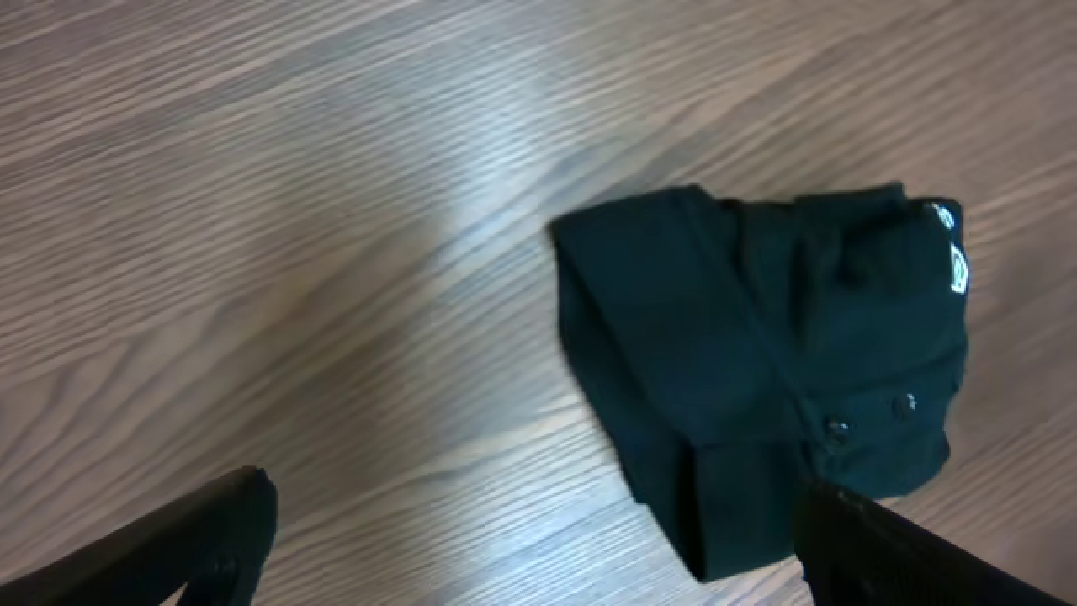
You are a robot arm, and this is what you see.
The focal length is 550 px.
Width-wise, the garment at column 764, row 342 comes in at 0.193 m.
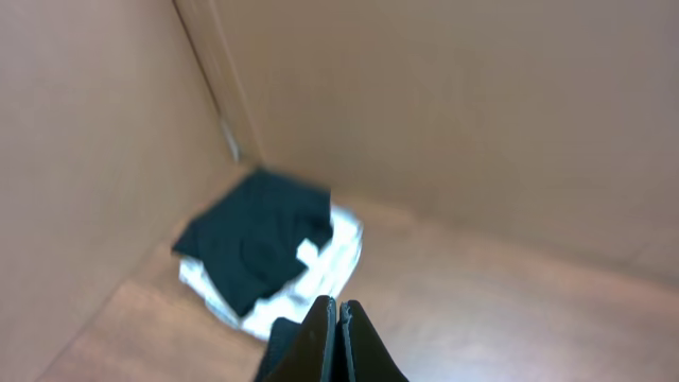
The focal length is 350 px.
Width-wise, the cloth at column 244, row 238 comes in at 0.254 m.
